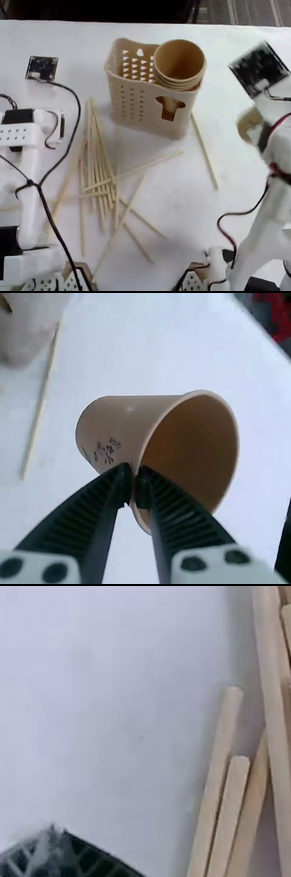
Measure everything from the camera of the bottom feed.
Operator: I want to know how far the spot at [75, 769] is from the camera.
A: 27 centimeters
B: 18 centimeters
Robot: B
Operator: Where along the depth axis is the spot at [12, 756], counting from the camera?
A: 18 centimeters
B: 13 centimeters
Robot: A
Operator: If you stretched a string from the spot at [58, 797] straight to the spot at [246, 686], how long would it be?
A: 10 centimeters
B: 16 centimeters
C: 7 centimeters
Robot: C
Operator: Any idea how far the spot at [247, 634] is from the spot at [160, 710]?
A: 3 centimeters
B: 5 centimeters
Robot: A
